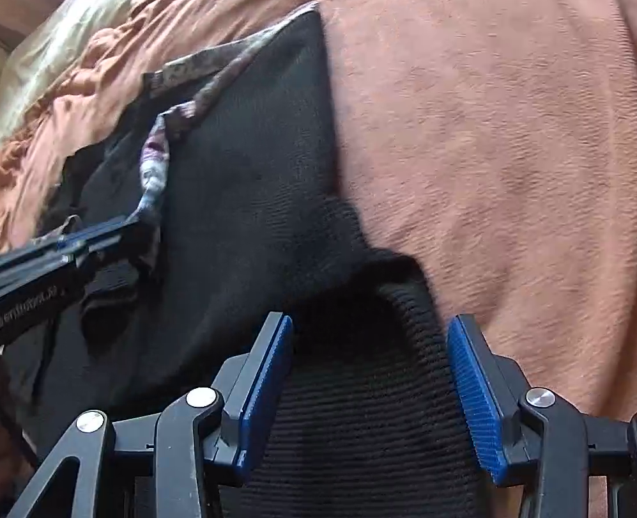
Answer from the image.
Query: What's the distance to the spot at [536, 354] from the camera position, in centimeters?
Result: 12.1 centimeters
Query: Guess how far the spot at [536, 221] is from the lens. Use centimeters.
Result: 13.3 centimeters
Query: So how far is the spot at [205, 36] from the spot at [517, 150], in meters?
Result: 0.288 meters
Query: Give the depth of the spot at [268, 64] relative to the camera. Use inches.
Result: 9.8 inches
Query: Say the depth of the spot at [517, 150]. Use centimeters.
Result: 14.4 centimeters
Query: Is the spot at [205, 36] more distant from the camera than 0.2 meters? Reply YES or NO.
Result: YES
